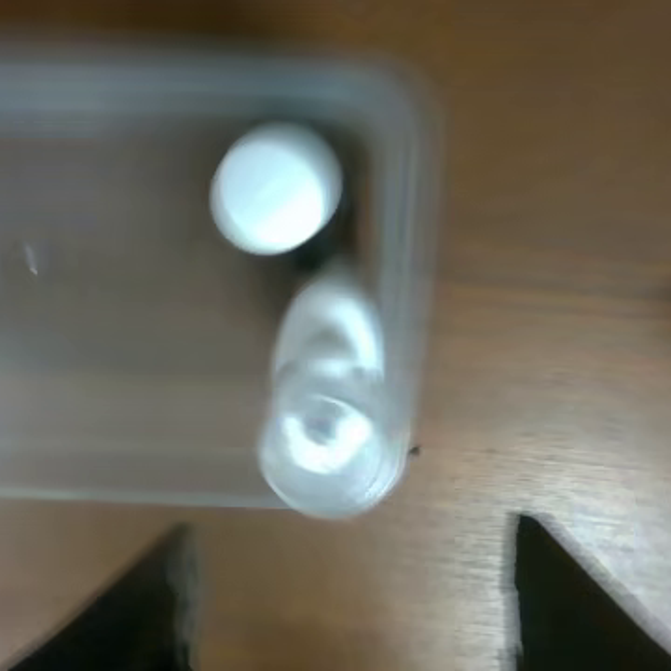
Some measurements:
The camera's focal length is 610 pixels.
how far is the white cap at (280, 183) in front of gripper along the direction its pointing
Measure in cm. 8.8 centimetres
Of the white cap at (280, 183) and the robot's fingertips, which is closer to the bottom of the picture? the robot's fingertips
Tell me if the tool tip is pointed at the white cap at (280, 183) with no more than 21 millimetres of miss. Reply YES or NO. NO
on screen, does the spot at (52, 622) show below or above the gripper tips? below
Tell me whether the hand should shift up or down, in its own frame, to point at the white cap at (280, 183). up
